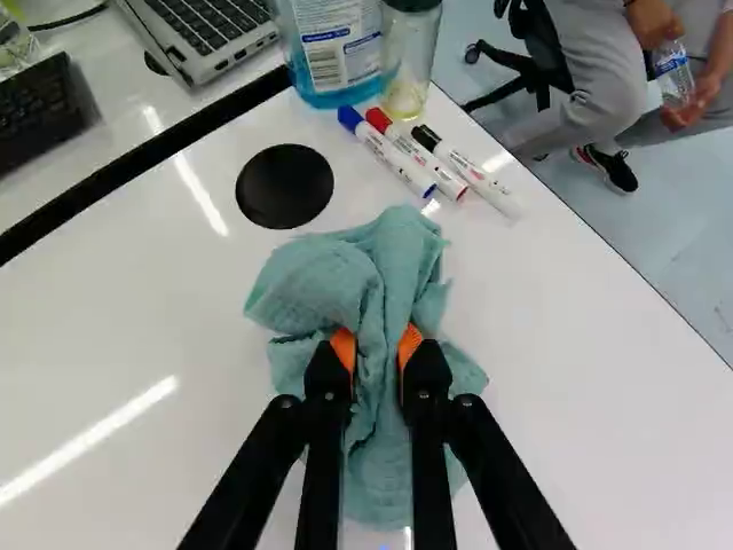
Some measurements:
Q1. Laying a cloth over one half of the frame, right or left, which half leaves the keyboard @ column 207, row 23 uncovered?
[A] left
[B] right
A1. B

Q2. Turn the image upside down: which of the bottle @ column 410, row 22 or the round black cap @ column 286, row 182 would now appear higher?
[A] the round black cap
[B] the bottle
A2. A

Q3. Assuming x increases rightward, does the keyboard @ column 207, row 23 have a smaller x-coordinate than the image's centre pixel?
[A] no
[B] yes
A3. B

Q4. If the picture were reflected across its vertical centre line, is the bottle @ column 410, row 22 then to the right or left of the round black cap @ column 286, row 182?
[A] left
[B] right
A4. A

